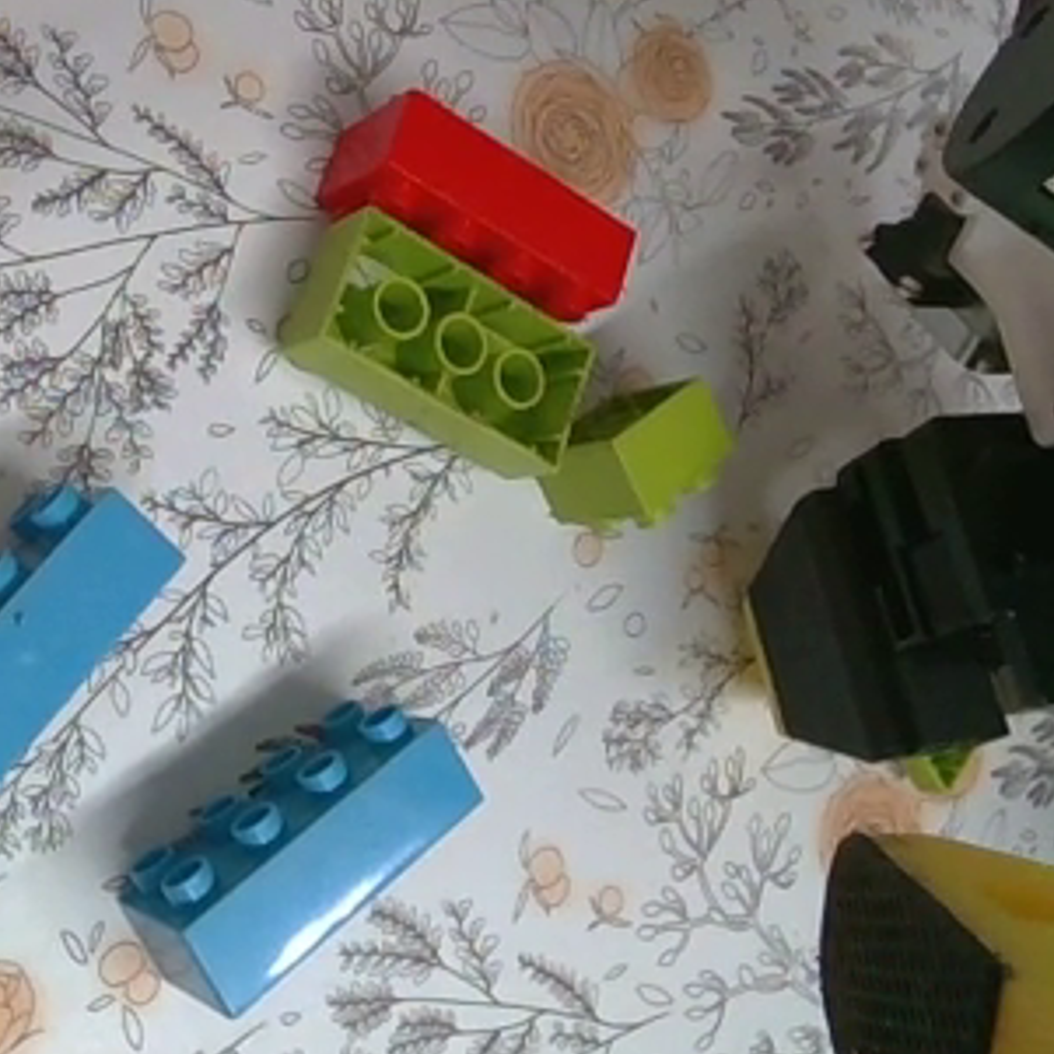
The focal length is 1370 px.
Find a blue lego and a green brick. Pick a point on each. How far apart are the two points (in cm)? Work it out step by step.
Blue lego: at (47, 611), depth ≈ 22.8 cm
Green brick: at (397, 323), depth ≈ 28.9 cm
Offset in the image plane ≈ 7.9 cm
Depth offset = 28.9 - 22.8 = 6.1 cm
Total distance = √(offset in the image plane² + depth offset²) = √(7.9² + 6.1²) = 10.0 cm
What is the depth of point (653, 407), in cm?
30.4
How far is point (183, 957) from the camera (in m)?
0.238
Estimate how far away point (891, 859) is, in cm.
8.4
